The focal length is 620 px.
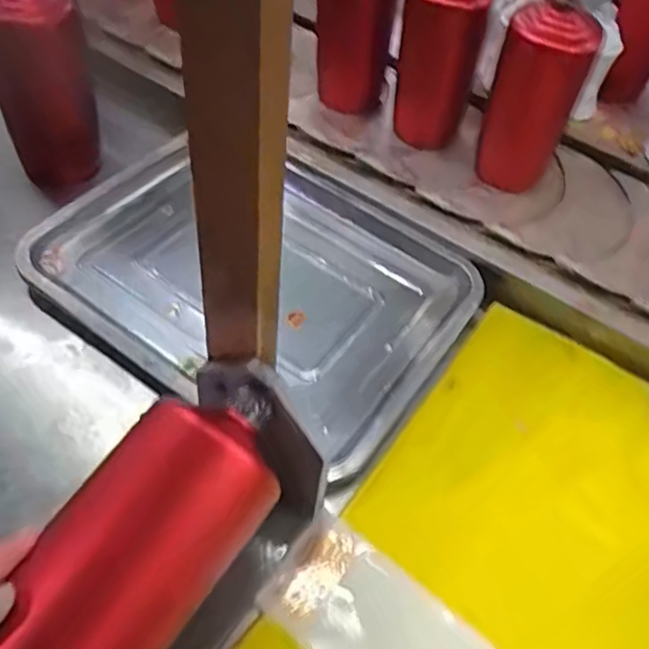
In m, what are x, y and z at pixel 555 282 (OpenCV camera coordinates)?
(0.217, -0.039, 0.563)

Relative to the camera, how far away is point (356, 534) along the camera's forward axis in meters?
0.428

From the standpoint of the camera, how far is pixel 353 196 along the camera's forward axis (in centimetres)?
62.8

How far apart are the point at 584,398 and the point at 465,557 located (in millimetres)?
171

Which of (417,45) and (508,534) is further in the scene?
(417,45)

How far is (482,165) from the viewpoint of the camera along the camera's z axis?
0.627 meters

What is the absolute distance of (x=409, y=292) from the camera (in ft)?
1.832

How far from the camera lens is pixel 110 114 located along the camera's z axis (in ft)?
2.117

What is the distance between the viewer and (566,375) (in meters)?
0.517

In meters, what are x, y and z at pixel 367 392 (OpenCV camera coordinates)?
(0.035, 0.054, 0.493)

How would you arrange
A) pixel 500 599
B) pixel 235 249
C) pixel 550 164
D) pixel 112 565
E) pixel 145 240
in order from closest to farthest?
pixel 112 565, pixel 235 249, pixel 500 599, pixel 145 240, pixel 550 164

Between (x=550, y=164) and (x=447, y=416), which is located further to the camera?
(x=550, y=164)

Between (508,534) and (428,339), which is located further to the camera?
(428,339)

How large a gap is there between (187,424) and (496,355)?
30.2 cm

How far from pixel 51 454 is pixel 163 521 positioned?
0.190 m

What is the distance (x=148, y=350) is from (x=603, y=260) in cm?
42.1

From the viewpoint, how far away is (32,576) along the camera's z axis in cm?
28.5

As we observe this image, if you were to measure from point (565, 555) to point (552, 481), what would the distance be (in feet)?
0.169

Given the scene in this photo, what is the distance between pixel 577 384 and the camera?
1.678ft

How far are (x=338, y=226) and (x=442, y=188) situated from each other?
0.120 metres

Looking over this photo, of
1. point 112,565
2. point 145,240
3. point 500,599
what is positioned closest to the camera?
point 112,565

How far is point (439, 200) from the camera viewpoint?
618mm

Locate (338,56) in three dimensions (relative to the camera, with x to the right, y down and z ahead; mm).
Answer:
(16, -311, 695)
